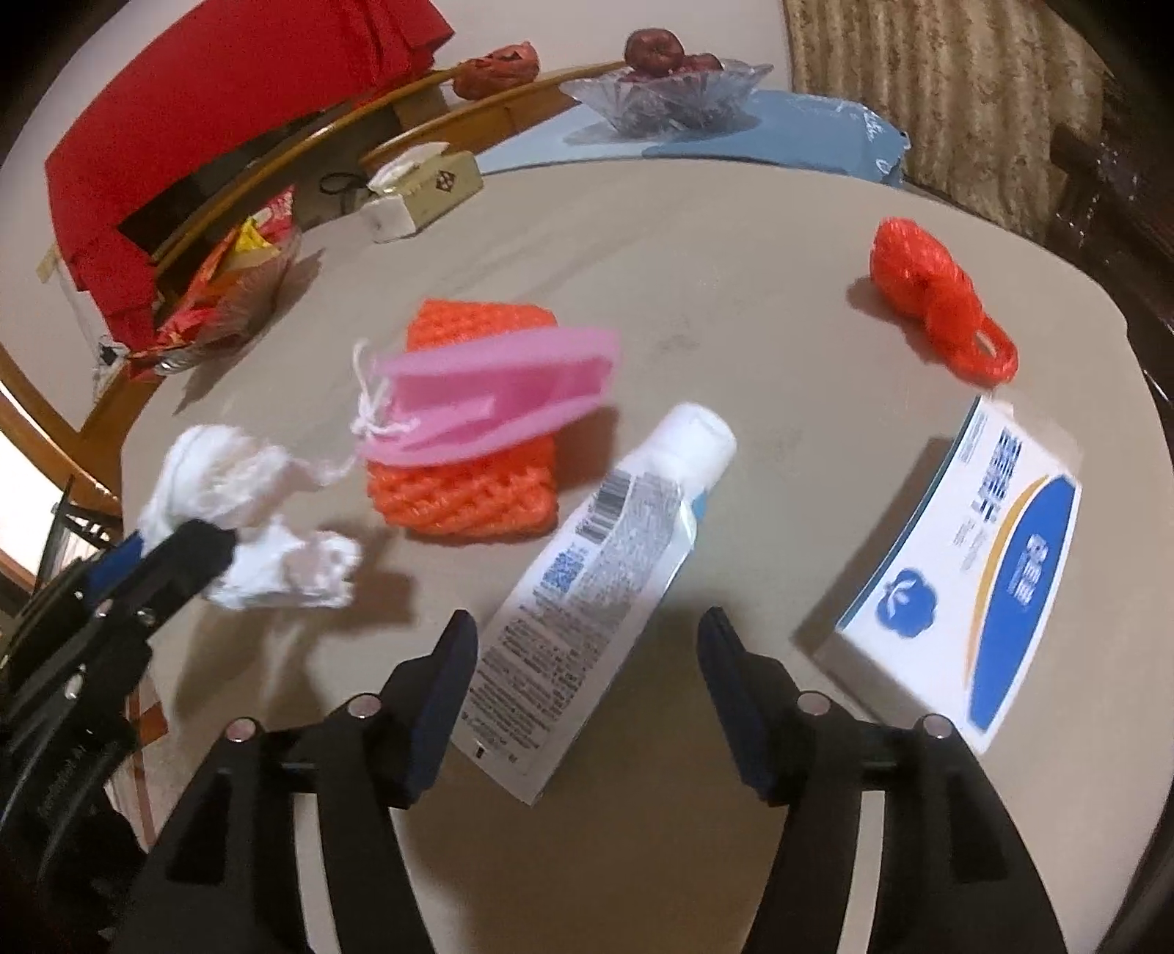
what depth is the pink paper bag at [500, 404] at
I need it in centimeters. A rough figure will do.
about 13 cm
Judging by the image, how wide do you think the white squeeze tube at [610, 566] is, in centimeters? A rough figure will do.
about 4 cm
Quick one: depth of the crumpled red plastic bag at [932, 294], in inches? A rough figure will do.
about 6 in
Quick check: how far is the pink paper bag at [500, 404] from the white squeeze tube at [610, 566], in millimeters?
about 60 mm
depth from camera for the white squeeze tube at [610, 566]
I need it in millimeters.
about 141 mm
